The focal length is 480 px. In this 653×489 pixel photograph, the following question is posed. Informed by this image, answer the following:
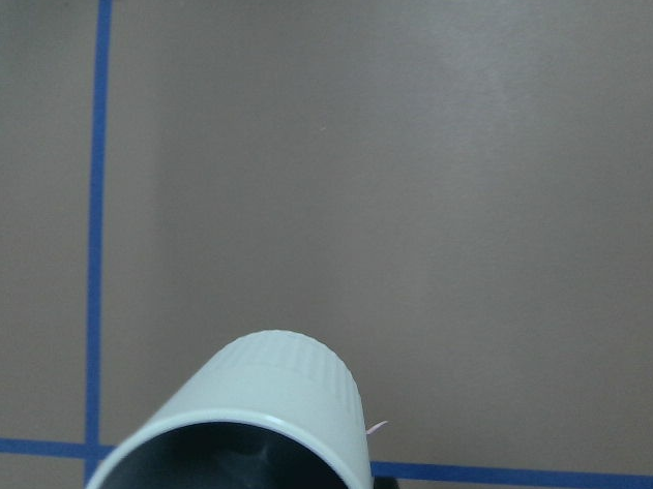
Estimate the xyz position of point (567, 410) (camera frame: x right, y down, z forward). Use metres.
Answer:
(0.149, 0.103, 0.295)

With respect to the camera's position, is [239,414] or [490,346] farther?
[490,346]

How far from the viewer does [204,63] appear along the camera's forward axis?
33.0 centimetres

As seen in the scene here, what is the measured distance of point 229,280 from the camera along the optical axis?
0.320m

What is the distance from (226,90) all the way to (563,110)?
222 mm

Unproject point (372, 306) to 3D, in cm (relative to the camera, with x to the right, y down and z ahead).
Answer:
(2.9, 4.0, 31.0)

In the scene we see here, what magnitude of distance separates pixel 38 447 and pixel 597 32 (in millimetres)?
462

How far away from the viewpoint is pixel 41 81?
34.0 centimetres

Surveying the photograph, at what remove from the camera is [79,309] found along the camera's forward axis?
0.328 metres

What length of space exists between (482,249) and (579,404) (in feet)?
0.366

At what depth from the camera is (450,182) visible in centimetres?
30.9

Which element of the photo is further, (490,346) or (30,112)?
(30,112)

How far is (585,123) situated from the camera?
0.303 m

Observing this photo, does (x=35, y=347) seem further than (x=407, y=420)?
Yes

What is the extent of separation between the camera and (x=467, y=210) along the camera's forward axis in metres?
0.307

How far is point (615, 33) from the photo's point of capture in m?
0.304

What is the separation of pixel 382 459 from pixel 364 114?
224 mm

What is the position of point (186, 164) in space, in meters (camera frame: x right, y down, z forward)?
(-0.095, -0.054, 0.327)

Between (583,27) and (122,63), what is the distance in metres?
0.310

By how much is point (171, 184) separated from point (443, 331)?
0.675 ft

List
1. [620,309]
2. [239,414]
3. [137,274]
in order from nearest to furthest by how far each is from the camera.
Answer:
[239,414]
[620,309]
[137,274]

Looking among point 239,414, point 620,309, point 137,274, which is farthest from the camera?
point 137,274

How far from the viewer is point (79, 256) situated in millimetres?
331
